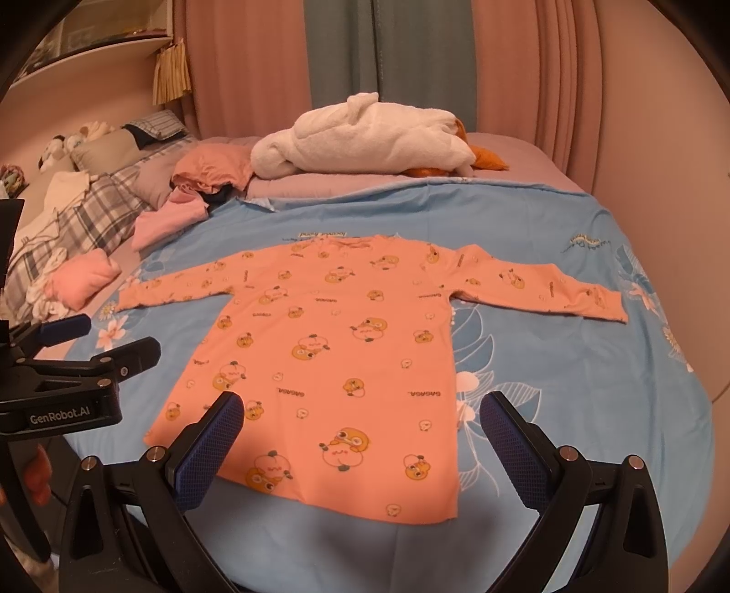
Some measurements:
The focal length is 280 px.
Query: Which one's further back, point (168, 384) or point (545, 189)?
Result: point (545, 189)
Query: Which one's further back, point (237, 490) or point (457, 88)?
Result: point (457, 88)
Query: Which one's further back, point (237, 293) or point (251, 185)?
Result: point (251, 185)
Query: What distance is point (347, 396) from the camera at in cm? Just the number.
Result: 22.9
